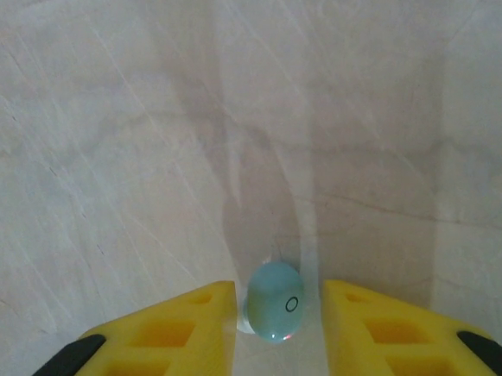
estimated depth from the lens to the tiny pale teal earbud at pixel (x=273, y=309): 0.09 m
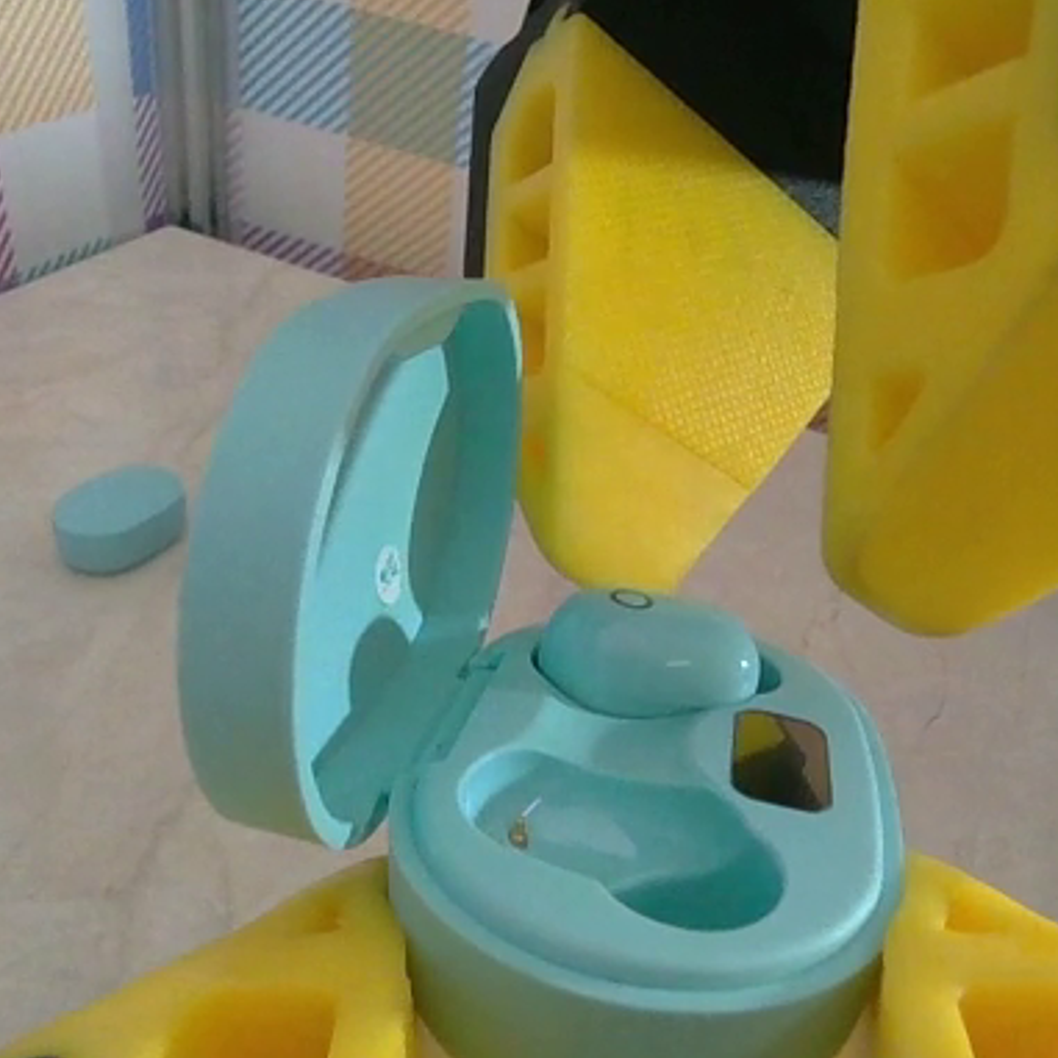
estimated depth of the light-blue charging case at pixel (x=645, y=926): 0.07 m
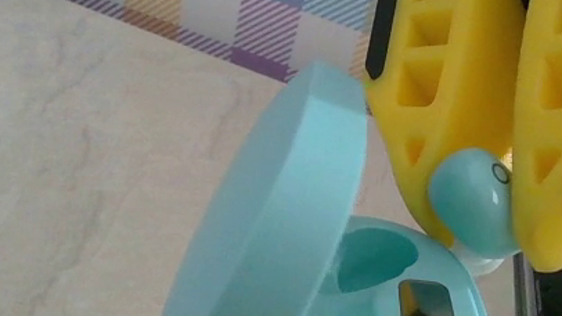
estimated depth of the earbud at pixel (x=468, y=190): 0.10 m
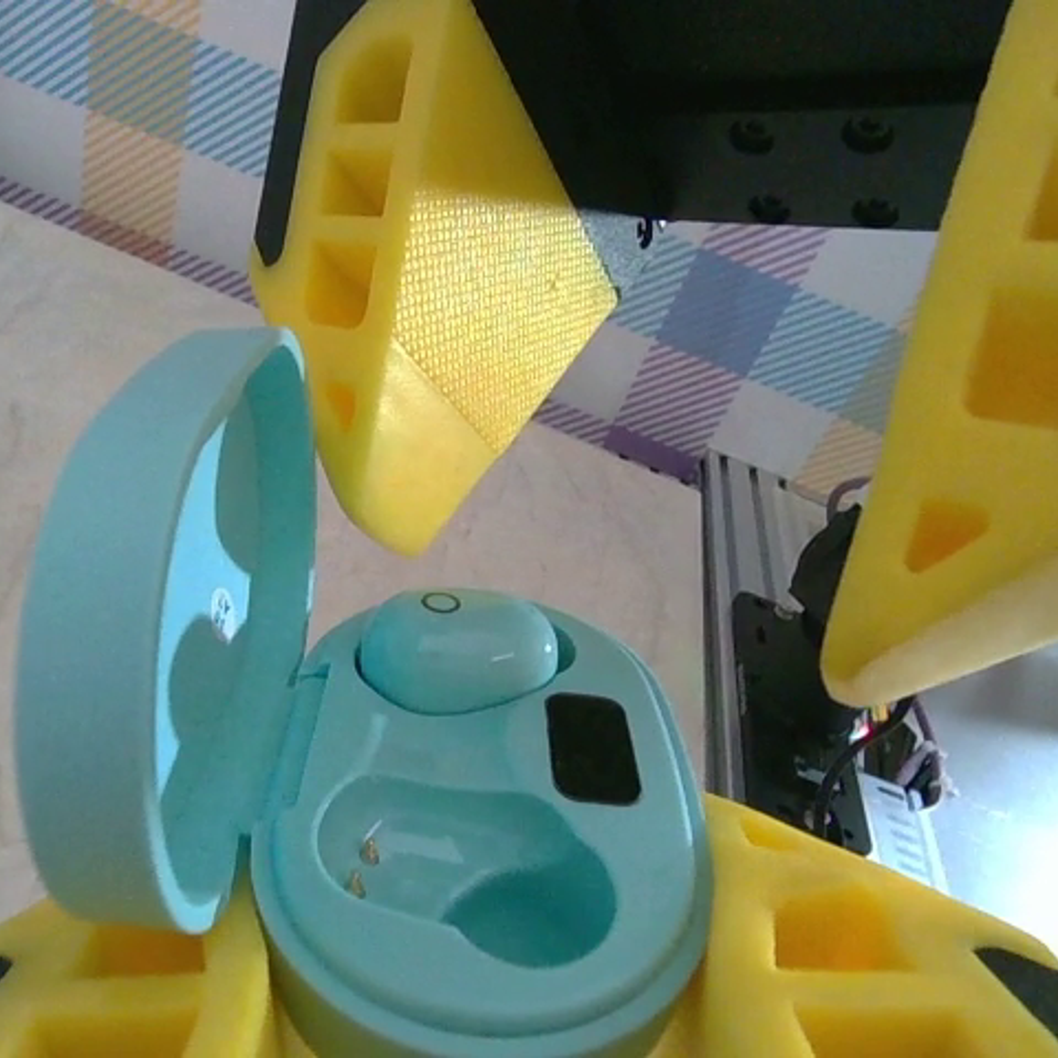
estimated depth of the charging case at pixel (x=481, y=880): 0.07 m
